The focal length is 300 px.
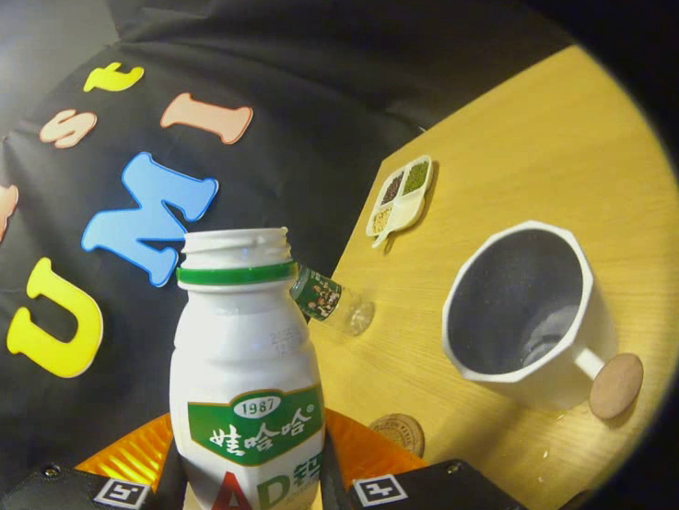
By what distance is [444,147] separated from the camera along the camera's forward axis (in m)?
0.472

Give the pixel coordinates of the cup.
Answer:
(520, 314)

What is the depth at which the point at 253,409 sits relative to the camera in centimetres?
7.2

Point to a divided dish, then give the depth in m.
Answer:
[400,196], 0.523 m

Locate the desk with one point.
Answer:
(543, 148)

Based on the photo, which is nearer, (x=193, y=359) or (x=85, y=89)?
(x=193, y=359)

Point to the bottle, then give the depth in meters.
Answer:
(248,379), 0.074 meters

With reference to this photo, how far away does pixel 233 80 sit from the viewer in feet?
2.497

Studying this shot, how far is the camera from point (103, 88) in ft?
2.095

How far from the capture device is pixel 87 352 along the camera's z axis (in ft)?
1.648

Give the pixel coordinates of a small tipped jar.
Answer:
[335, 301]

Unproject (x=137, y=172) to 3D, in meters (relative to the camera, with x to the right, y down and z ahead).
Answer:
(-0.516, -0.275, 0.654)

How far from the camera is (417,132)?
915 mm

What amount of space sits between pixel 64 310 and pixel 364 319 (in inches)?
28.06

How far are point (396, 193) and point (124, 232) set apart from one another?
2.098ft

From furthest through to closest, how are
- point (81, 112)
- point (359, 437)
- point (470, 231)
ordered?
point (81, 112) > point (470, 231) > point (359, 437)

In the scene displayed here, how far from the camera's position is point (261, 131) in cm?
79.1

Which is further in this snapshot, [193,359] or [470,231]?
[470,231]

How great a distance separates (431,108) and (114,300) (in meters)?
1.090

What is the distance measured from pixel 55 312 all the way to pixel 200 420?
0.784 meters

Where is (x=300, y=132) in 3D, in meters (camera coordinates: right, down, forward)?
(-0.091, -0.418, 0.828)

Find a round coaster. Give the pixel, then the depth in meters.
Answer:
(399,432), 0.178 meters

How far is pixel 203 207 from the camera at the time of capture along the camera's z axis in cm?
70.1
